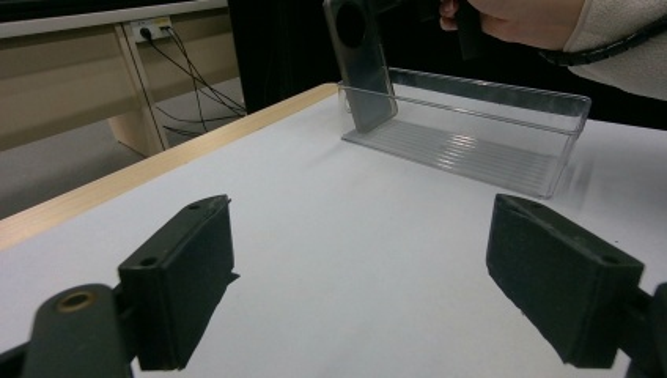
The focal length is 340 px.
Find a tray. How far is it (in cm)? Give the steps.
Location: (502, 96)
Edge pixels: (342, 114), (571, 148)
Size in the image = sqrt((571 - 342)^2 + (148 - 114)^2) = 232 px
True size: about 24.4 cm
Distance = focal length * true size / size in the image = 340 * 24.4 / 232 = 35.8 cm
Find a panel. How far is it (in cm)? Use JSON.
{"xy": [365, 74], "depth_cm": 41.9}
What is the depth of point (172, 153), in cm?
47.4
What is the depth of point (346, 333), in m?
0.221
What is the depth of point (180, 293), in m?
0.068
